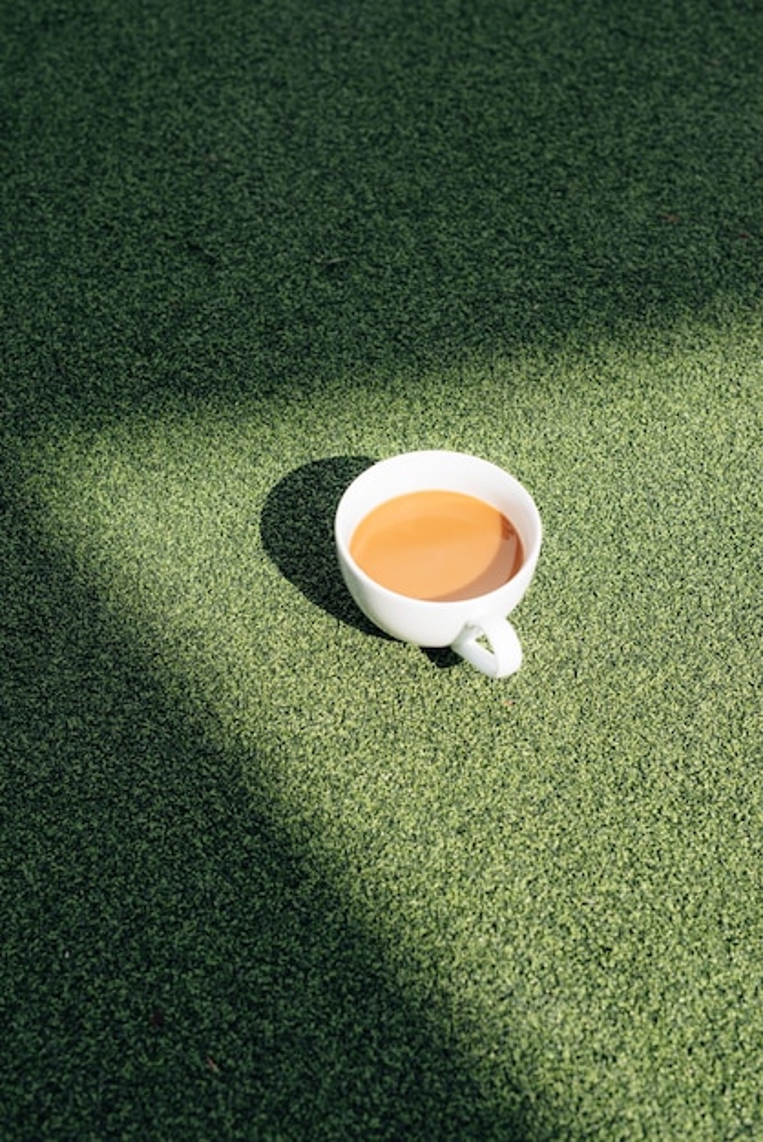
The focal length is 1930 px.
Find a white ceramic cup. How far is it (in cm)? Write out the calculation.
Location: (442, 615)
Opposite edges: (400, 456), (493, 677)
Apparent size = sqrt((493 - 400)^2 + (677 - 456)^2) = 240 px
True size: about 11.6 cm
Depth = focal length * true size / apparent size = 1930 * 11.6 / 240 = 93.3 cm
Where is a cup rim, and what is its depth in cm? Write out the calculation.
Location: (444, 601)
Opposite edges: (334, 522), (539, 550)
Apparent size = sqrt((539 - 334)^2 + (550 - 522)^2) = 207 px
True size: about 9.9 cm
Depth = focal length * true size / apparent size = 1930 * 9.9 / 207 = 92.3 cm
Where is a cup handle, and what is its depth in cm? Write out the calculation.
Location: (499, 648)
Opposite edges: (460, 633), (521, 663)
Apparent size = sqrt((521 - 460)^2 + (663 - 633)^2) = 68 px
True size: about 3.2 cm
Depth = focal length * true size / apparent size = 1930 * 3.2 / 68 = 90.8 cm
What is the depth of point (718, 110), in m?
1.31
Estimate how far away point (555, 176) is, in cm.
125.0
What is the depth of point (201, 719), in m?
0.96
